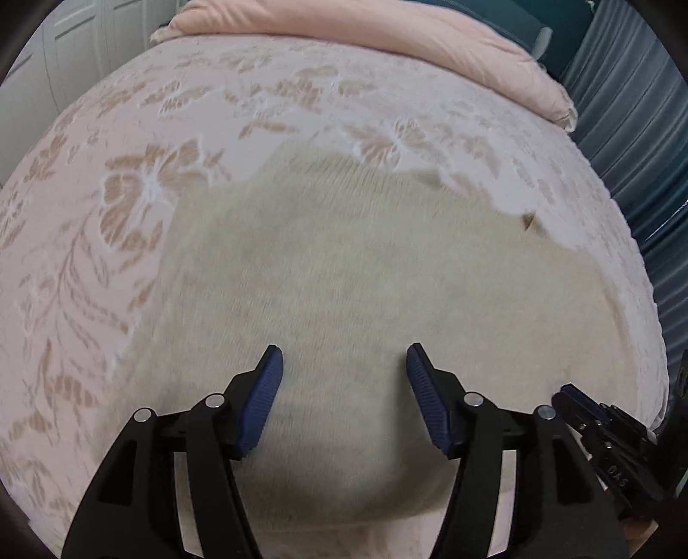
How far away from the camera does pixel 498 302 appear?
0.566 feet

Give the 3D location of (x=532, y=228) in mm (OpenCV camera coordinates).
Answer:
(217, -58, 244)

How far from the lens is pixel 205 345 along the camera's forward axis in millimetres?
120

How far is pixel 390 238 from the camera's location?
0.558ft

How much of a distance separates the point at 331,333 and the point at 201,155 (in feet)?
0.680

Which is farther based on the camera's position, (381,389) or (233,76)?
(233,76)

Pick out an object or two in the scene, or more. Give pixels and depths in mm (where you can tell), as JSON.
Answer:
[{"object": "pink floral cover", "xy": [129, 194], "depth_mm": 168}, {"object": "blue curtain", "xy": [637, 129]}, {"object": "pink duvet", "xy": [386, 34]}, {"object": "cream knitted garment", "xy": [345, 267], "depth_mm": 153}]

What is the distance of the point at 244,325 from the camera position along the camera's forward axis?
0.419 feet

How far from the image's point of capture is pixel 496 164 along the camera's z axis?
13.10 inches

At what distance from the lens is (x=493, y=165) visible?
0.327 metres

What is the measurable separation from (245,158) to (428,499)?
29.4cm

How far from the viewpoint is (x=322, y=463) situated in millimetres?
106

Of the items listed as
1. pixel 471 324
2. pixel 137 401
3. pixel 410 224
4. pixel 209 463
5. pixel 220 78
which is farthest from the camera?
pixel 220 78

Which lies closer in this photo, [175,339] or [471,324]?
[175,339]

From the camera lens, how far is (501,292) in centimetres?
17.8

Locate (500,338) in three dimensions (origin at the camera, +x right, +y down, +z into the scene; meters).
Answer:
(0.110, 0.042, 0.159)

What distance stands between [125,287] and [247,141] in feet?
0.586

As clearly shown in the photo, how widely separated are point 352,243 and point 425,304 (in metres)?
0.058
